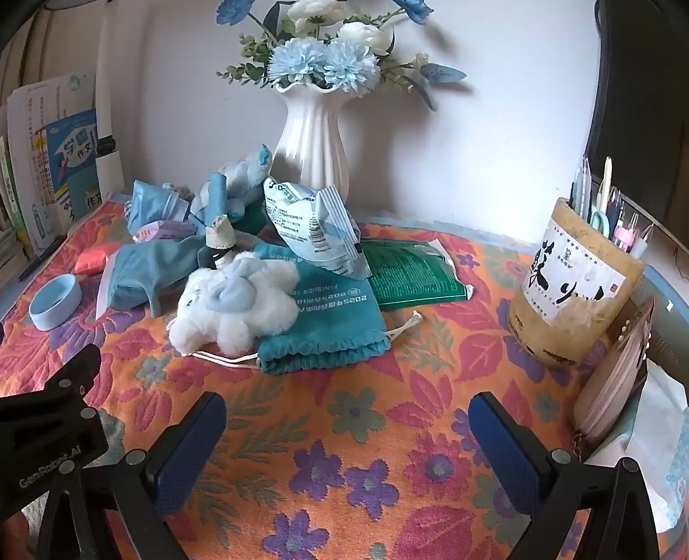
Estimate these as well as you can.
Input: Check: the point at (x=411, y=224) nearer than 30 cm to camera?
(A) No
(B) Yes
Output: A
Input: From the camera's point of view, how much farther is the point at (x=242, y=99) than the point at (x=399, y=399)?
(A) 18.0 cm
(B) 11.9 cm
Output: A
Input: Quick check: how far is the point at (x=114, y=223) from the point at (x=200, y=354)?
(A) 29.4 cm
(B) 15.4 cm
Output: A
Input: So how far away from us is the point at (x=114, y=223) in this picture?
(A) 14.5 cm
(B) 6.9 cm
(C) 30.3 cm
(D) 63.5 cm
Output: C
Input: What's nearer the camera in this picture, the point at (x=320, y=515) or the point at (x=370, y=191)?
(A) the point at (x=370, y=191)
(B) the point at (x=320, y=515)
Output: B
Input: What's the depth of the point at (x=200, y=354) in this frame?
(A) 11.3 cm
(B) 16.9 cm
Output: B
